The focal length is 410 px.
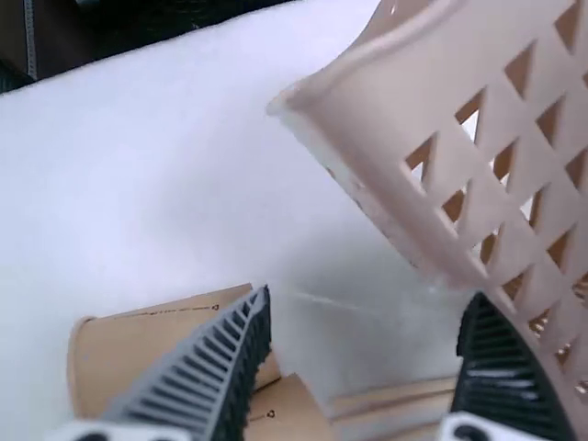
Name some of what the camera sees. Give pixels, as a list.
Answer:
- basket [478, 138]

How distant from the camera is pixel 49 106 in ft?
1.086

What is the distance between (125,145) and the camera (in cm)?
31.1

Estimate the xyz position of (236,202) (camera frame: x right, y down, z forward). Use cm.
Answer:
(-3.9, -1.2, 28.5)

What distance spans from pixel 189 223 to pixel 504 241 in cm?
20.6

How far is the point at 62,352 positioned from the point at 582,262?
27.8cm

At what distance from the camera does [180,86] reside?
12.78 inches

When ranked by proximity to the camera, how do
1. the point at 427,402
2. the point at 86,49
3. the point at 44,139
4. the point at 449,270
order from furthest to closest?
1. the point at 86,49
2. the point at 44,139
3. the point at 427,402
4. the point at 449,270

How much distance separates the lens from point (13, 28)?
3.061 feet

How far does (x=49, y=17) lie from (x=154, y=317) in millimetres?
1159

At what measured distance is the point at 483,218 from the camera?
0.401ft

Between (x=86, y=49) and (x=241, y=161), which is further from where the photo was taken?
(x=86, y=49)

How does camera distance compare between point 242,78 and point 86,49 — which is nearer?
point 242,78

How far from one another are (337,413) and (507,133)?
0.181 m

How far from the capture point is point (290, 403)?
0.641 feet

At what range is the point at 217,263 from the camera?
0.271 metres

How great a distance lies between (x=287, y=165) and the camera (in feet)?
0.952

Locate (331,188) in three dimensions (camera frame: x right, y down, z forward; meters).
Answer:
(0.026, -0.021, 0.280)
